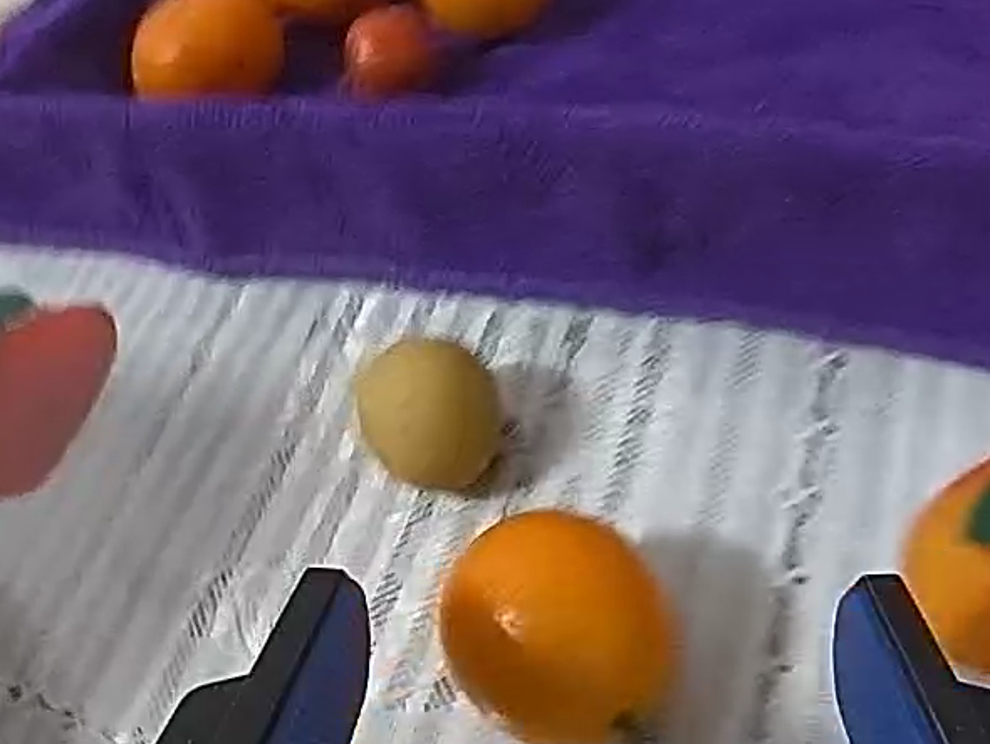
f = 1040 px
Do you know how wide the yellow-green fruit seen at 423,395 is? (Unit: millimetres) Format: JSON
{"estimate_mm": 24}

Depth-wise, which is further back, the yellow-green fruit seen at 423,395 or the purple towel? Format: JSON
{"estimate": "purple towel"}

